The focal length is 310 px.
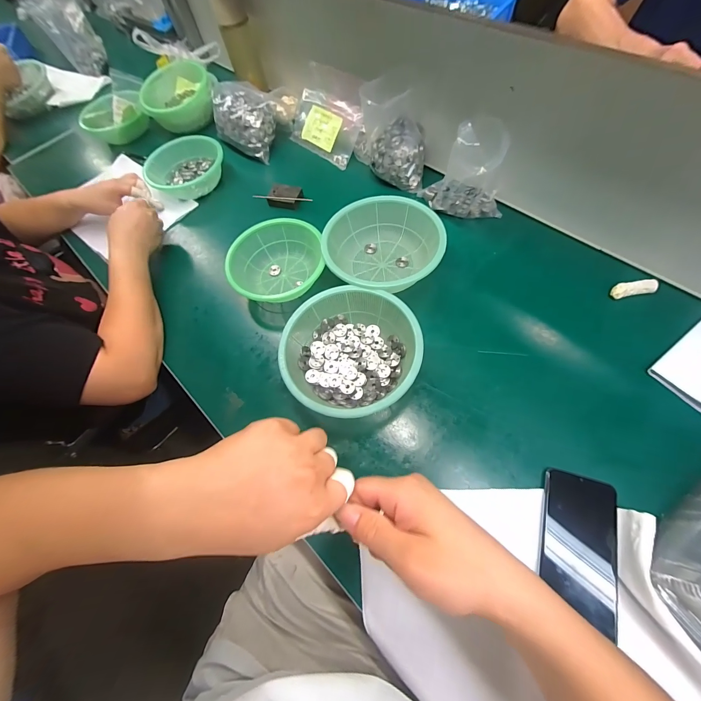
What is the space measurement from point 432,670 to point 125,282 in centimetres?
64.9

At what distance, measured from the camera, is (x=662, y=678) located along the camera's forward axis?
29.1 centimetres

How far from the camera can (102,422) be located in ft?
2.171

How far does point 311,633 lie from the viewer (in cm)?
41.3

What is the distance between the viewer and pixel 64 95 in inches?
36.87

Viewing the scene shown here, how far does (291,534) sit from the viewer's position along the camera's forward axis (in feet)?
0.685

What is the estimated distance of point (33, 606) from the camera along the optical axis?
1.124 ft

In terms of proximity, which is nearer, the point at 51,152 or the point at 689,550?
the point at 689,550

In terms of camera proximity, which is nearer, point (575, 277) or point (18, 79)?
point (575, 277)

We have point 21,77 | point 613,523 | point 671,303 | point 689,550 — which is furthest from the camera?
point 21,77

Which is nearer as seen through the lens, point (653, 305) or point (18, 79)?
point (653, 305)

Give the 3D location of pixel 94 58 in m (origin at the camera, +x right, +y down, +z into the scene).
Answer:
(-0.826, -0.943, 1.007)

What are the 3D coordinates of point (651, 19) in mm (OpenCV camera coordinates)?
(694, -763, 719)

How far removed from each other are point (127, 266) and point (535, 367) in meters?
0.643

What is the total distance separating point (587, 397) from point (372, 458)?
0.292m

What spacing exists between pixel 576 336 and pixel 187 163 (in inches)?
32.86

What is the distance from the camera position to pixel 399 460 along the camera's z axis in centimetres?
40.2

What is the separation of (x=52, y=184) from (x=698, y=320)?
5.018 ft

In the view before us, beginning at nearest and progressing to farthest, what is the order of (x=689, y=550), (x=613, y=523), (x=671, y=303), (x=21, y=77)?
1. (x=689, y=550)
2. (x=613, y=523)
3. (x=671, y=303)
4. (x=21, y=77)

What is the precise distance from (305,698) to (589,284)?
597 millimetres

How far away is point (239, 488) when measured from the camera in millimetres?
207

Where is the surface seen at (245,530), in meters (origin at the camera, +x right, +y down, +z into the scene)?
(-0.069, 0.117, 0.204)

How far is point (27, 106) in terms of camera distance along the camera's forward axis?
0.881 m
